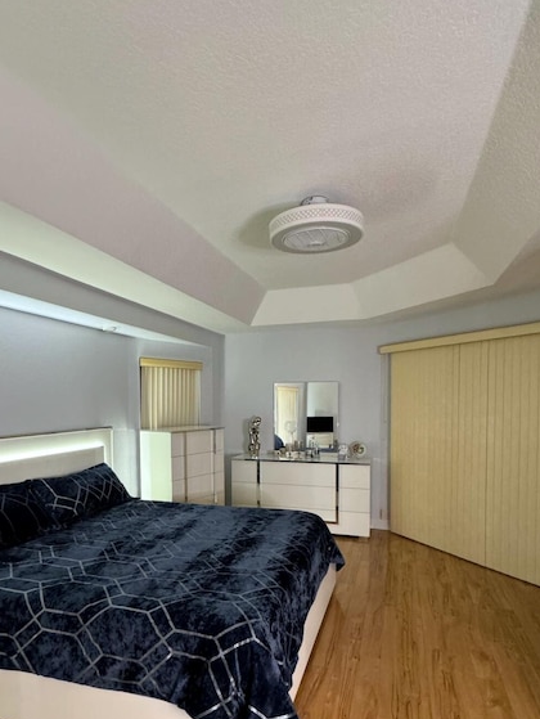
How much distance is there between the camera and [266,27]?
4.82ft

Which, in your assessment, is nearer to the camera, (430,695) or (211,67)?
(211,67)

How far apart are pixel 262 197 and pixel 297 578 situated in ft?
6.50

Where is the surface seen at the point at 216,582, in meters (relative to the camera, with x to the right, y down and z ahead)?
(-0.25, 1.04, 2.00)

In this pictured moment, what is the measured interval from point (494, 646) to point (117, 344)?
12.0 feet

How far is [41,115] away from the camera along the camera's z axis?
177 centimetres

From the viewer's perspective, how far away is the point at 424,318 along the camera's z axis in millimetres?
4725

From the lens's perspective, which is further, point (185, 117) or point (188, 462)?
point (188, 462)

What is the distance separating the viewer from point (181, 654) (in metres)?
1.62

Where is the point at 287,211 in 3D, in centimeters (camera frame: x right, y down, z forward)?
(8, -73, 246)

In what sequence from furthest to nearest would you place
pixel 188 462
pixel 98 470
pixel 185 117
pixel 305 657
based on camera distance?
pixel 188 462
pixel 98 470
pixel 305 657
pixel 185 117

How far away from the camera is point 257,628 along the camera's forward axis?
5.41 ft

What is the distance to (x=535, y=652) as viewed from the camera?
2495 millimetres

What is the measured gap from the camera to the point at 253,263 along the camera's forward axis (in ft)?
12.0

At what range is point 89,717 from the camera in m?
1.68

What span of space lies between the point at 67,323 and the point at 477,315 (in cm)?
349

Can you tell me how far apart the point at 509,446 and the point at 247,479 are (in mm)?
2594

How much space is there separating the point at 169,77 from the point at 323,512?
13.3 feet

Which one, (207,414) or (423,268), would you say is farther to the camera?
(207,414)

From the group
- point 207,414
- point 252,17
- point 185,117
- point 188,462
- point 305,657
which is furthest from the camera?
point 207,414

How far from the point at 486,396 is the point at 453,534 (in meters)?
1.29

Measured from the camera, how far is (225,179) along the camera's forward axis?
7.67 feet

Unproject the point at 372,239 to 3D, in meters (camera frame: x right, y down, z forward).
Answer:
(0.67, -0.76, 3.23)
